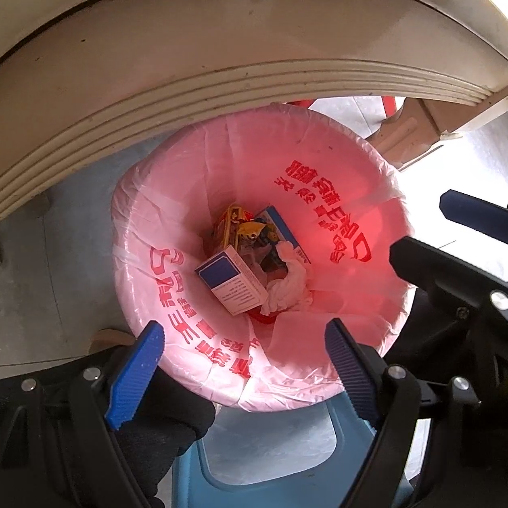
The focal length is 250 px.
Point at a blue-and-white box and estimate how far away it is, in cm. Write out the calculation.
Location: (233, 285)
Endpoints: (211, 256), (252, 308)
Size in pixels = √((252 − 211)² + (308 − 256)²) = 66 px
Physical size ≈ 8.9 cm
Depth = focal length × physical size / size in pixels = 250 × 8.9 / 66 = 33.7 cm
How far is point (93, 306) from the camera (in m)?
0.42
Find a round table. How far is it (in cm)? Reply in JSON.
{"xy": [166, 81], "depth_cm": 6.8}
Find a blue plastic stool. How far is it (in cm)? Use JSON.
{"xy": [271, 464], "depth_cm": 42.7}
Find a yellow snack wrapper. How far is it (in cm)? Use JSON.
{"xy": [243, 232], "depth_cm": 34.0}
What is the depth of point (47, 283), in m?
0.41
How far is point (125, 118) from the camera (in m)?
0.08
